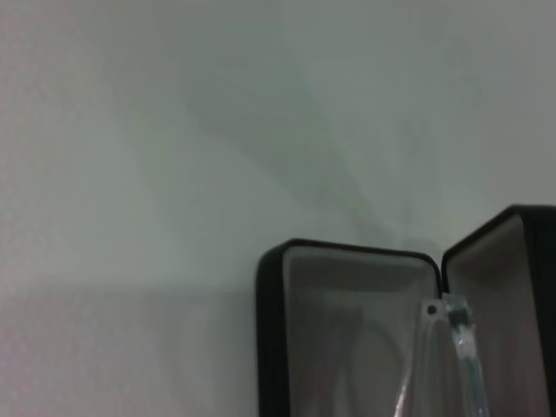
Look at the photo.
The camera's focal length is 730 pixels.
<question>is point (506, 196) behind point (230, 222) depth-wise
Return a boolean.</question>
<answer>true</answer>
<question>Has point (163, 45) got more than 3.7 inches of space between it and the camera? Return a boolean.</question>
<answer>true</answer>
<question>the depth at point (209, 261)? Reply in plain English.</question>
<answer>I'd say 8.3 inches.</answer>
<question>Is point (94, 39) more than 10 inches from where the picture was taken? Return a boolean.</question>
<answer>false</answer>
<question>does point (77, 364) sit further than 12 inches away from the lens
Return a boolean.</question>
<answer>false</answer>
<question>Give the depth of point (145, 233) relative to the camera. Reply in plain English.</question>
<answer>It's roughly 8.1 inches from the lens.</answer>
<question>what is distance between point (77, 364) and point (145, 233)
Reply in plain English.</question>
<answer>Somewhere around 1.5 inches.</answer>
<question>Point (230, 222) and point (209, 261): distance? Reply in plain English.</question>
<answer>My estimate is 0.5 inches.</answer>
